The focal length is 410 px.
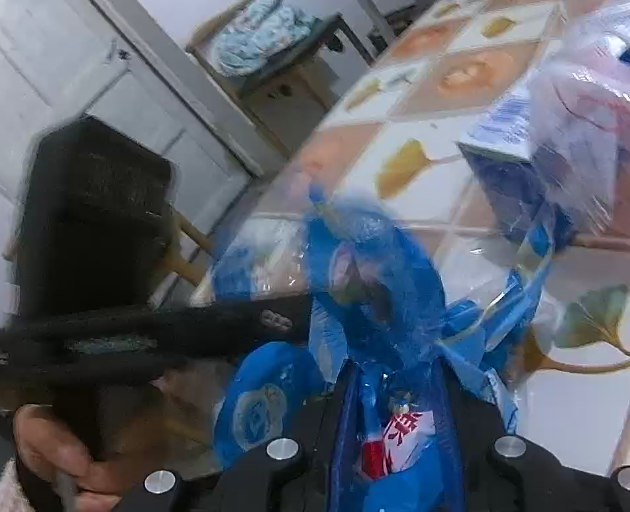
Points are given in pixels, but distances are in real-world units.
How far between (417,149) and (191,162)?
1.651 m

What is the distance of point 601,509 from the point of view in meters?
0.051

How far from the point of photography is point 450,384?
0.319 feet

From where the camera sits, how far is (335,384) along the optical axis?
108 millimetres

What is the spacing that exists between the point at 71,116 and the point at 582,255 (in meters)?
1.801

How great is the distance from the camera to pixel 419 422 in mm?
98

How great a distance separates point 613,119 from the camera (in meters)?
0.088

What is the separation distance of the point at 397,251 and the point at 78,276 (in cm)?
11.9

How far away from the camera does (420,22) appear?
0.426m

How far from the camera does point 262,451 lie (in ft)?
0.262

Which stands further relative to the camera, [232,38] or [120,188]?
[232,38]

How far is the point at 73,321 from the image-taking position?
110mm

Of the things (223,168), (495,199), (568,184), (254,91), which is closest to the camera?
(568,184)

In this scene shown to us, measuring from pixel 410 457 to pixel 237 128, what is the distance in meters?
1.680

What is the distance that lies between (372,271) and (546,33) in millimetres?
268

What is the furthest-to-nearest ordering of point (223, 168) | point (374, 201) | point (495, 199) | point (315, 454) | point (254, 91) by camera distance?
point (223, 168), point (254, 91), point (374, 201), point (495, 199), point (315, 454)

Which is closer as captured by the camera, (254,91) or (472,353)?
(472,353)

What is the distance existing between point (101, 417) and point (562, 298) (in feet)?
0.592

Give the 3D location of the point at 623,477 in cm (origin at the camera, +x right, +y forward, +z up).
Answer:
(5.7, 5.3, -4.3)

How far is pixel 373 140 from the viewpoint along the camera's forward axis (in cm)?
27.9

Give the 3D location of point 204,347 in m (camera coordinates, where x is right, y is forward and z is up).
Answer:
(-0.034, 0.120, -0.027)

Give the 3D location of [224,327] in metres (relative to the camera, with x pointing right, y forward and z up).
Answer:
(-0.028, 0.121, -0.021)

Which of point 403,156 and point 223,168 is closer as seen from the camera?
point 403,156
